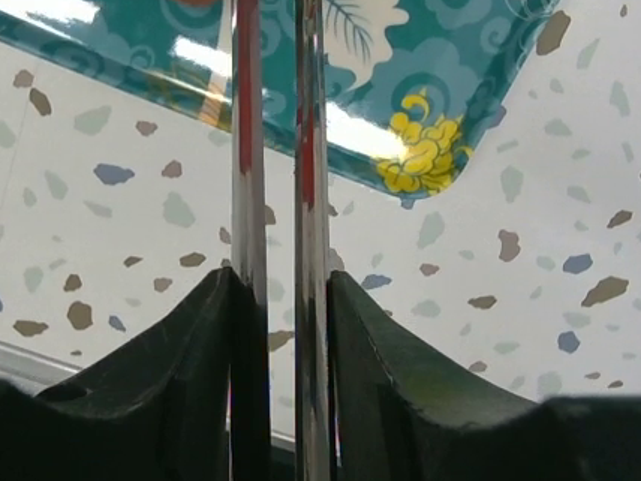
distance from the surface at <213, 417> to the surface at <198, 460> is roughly 1.8cm
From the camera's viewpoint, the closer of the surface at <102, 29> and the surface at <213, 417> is the surface at <213, 417>.
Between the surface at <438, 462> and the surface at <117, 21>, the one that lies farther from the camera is the surface at <117, 21>.
